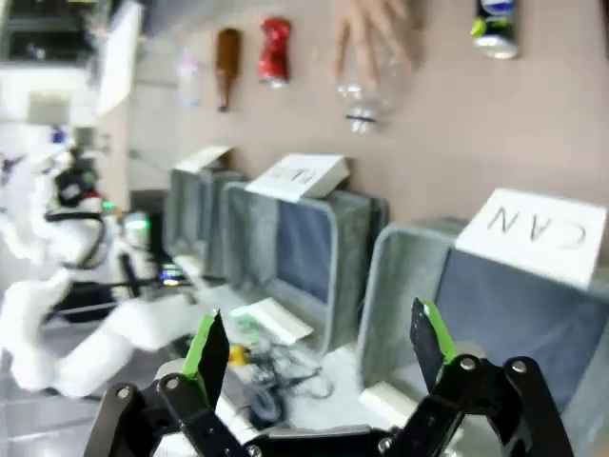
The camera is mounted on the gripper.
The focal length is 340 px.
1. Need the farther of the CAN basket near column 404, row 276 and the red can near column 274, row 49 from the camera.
The red can.
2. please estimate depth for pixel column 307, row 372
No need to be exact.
Approx. 864 mm.
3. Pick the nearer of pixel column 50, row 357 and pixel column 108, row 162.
Pixel column 50, row 357.
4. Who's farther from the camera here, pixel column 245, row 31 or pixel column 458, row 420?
Pixel column 245, row 31.
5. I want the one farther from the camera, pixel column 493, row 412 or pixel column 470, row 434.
Pixel column 470, row 434.
